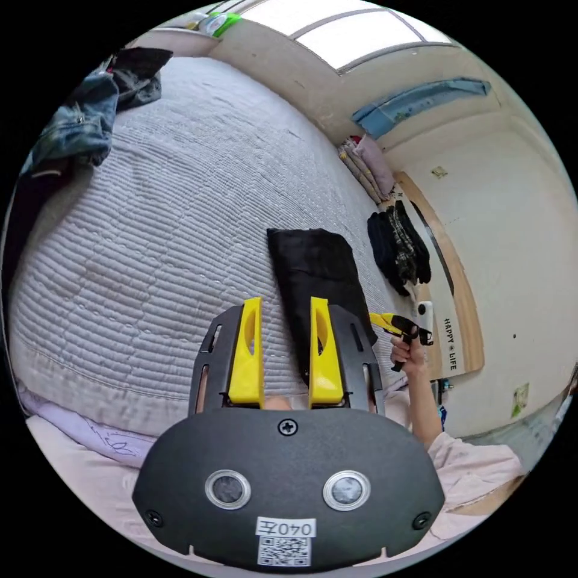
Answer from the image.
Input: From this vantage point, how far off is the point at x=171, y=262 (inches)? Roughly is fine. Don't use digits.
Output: Six inches.
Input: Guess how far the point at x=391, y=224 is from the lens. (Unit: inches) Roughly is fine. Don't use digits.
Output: Thirty-three inches.
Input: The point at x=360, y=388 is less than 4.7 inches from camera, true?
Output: Yes.
